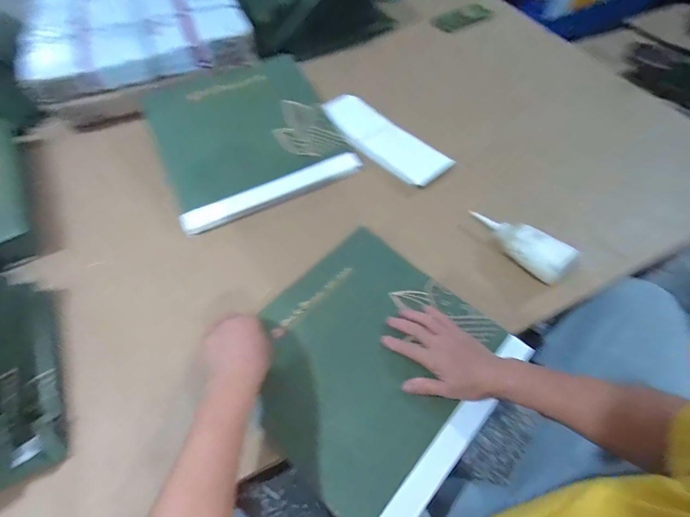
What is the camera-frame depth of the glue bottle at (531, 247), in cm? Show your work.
Edges: (469, 210), (571, 264)
Physical size parallel to the image plane ≈ 18.3 cm
Apparent size = √((571 - 469)² + (264 - 210)²) = 115 px
Focal length ≈ 360 px
Depth = focal length · physical size / apparent size = 360 · 18.3 / 115 = 57.3 cm
